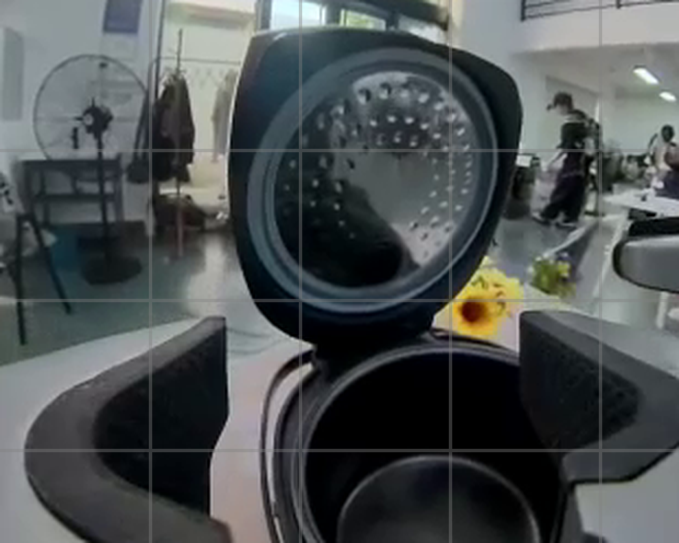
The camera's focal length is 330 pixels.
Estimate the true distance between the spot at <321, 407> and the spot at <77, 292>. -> 2.25 m
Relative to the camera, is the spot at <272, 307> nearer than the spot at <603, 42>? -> Yep
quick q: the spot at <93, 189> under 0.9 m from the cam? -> Nope
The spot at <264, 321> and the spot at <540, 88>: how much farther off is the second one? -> 2.45 m
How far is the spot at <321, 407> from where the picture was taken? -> 0.28 m
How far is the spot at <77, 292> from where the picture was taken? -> 1.87 m
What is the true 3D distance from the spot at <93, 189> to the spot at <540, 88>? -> 6.22 m
